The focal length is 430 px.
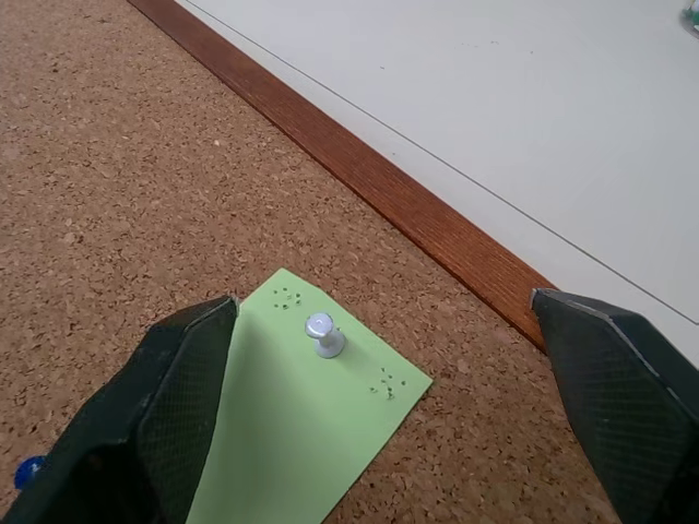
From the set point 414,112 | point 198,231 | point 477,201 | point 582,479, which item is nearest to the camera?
point 582,479

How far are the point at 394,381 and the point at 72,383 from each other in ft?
0.254

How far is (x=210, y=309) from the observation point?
0.086 metres

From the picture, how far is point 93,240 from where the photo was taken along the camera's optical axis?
0.127m

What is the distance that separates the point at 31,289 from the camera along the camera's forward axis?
4.62 inches

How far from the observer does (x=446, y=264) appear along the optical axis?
12.1 cm

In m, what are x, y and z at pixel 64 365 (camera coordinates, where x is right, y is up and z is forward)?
(-0.069, -0.026, 0.105)

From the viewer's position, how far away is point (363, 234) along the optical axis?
13.0 cm

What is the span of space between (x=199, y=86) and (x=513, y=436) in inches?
6.61

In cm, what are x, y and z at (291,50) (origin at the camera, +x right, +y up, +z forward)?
(-2.7, 10.6, 21.5)

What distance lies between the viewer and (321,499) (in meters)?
0.088

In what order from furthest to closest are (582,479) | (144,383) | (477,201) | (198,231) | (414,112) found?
(414,112)
(477,201)
(198,231)
(582,479)
(144,383)

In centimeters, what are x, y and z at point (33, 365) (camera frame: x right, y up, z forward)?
(-7.7, -2.6, 10.5)

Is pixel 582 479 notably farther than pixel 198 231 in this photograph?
No

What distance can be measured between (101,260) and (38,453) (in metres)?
0.052

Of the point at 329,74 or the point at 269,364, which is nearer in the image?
the point at 269,364

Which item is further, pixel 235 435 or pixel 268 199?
pixel 268 199

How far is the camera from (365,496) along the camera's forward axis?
8.9 cm

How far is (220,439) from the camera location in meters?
0.095

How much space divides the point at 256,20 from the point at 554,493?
9.79 inches

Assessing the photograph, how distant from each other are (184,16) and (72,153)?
101 millimetres

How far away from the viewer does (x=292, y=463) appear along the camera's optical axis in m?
0.092

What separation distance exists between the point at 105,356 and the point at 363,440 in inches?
2.63
